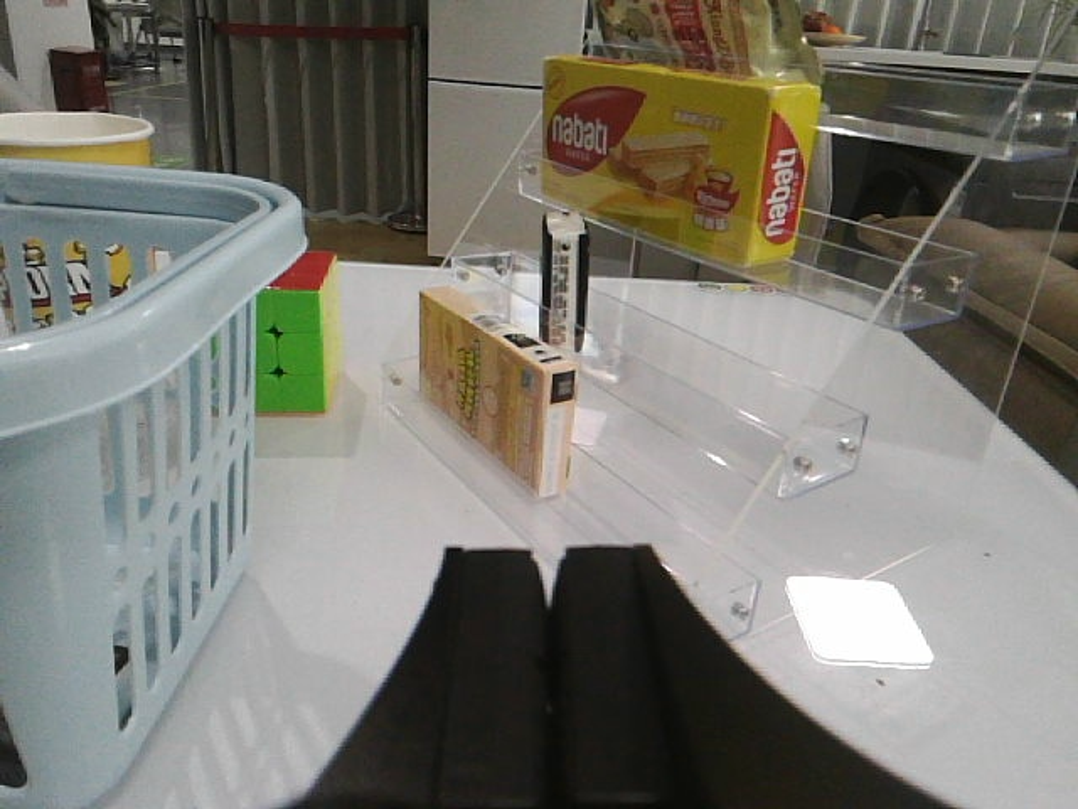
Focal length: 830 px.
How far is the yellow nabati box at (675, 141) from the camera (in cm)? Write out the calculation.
Physical span ≈ 9.2 cm
Opposite edges: (664, 240), (683, 70)
Span in the image = √((683 - 664)² + (240 - 70)²) = 171 px
Distance from the camera = focal length × physical span / span in the image = 830 × 9.2 / 171 = 44.7 cm
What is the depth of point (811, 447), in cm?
36.3
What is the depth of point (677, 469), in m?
0.534
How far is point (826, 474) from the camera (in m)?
0.376
